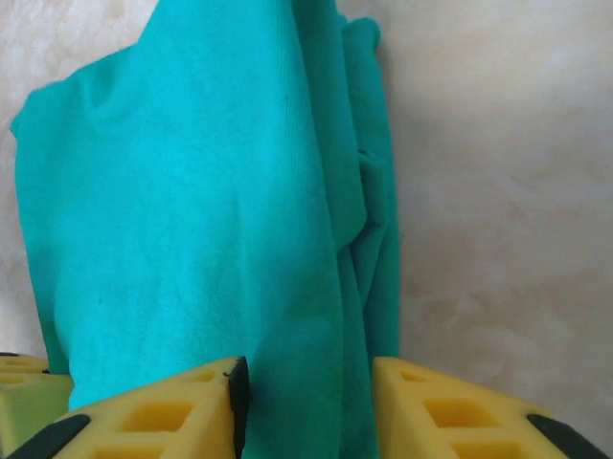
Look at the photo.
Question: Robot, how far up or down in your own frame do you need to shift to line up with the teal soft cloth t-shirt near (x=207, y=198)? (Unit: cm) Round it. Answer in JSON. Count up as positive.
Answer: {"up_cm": 3}

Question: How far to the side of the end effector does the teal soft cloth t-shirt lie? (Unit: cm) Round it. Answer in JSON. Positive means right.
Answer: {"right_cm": -3}

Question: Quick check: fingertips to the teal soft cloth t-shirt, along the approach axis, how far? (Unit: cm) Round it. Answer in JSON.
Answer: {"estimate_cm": 4}

